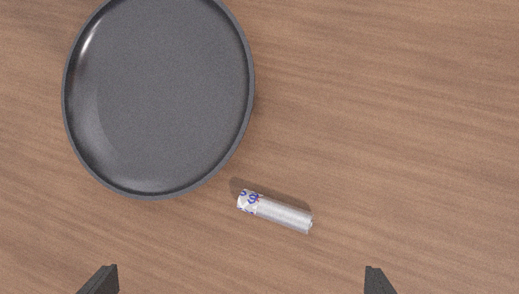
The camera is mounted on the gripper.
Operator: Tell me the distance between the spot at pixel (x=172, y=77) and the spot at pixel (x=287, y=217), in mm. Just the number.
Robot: 133
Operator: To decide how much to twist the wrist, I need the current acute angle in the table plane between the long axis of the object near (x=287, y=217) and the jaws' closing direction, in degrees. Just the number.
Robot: 17
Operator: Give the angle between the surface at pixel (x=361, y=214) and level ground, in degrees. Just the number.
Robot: 0
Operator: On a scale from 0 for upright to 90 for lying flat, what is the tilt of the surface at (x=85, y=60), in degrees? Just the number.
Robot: 54
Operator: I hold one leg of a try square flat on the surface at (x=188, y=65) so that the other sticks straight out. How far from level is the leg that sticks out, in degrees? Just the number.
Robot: 90
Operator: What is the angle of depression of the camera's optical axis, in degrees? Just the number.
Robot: 73
